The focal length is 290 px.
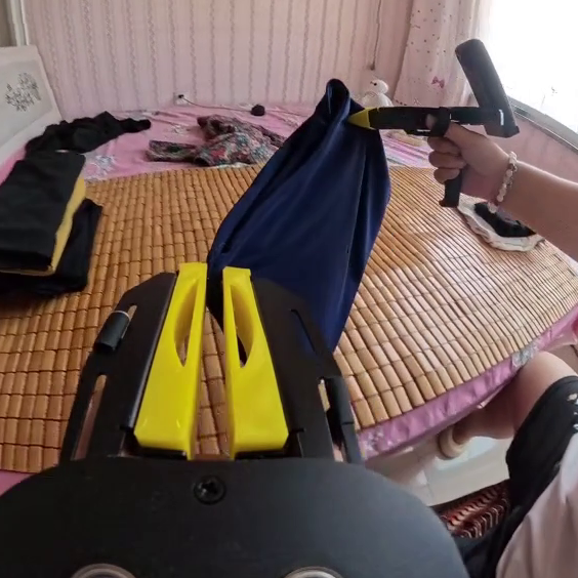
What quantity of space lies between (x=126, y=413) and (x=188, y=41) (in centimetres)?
185.7

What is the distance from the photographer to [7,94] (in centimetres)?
62.9

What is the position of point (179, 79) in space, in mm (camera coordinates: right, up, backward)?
(-580, 1222, -1315)

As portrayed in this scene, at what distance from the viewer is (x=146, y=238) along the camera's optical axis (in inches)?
21.59

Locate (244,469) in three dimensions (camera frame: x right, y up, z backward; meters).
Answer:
(-0.007, -0.037, -0.052)

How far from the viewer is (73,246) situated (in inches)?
15.73

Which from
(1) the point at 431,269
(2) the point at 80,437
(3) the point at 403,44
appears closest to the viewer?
(2) the point at 80,437

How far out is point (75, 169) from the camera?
0.456 m

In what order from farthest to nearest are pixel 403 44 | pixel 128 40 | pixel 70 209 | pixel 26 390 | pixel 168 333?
pixel 403 44
pixel 128 40
pixel 70 209
pixel 26 390
pixel 168 333

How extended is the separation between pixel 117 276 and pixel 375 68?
217.5 cm

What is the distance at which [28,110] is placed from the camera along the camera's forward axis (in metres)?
0.798

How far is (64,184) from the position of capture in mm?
409

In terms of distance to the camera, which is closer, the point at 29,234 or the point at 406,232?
the point at 29,234

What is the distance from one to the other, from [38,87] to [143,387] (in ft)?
5.872

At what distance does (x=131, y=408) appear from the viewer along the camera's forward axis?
6.1 cm

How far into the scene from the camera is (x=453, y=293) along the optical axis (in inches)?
23.00

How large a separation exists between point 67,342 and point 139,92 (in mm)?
1611

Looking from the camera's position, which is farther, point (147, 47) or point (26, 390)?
point (147, 47)

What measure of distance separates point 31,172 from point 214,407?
576 mm

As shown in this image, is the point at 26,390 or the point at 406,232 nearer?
the point at 26,390

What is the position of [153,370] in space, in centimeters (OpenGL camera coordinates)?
(-3.6, -2.3, -7.1)

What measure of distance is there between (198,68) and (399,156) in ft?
4.003

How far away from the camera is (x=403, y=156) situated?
1175 mm
